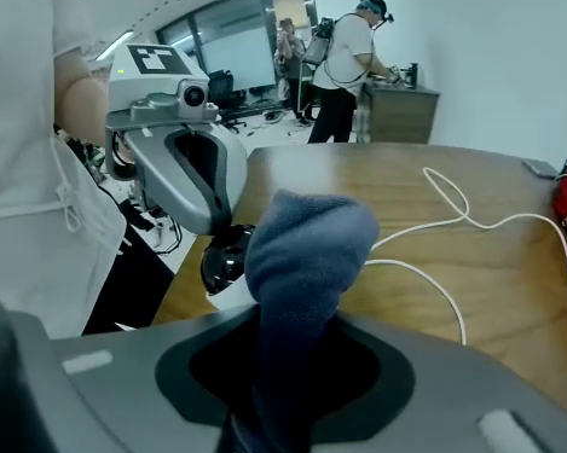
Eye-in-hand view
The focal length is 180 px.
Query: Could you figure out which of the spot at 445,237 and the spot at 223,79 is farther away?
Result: the spot at 223,79
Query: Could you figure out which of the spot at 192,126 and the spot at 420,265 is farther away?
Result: the spot at 420,265
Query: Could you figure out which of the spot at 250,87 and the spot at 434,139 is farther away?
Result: the spot at 250,87
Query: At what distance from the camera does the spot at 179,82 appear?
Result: 12 centimeters
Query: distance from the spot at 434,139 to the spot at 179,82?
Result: 152 centimeters
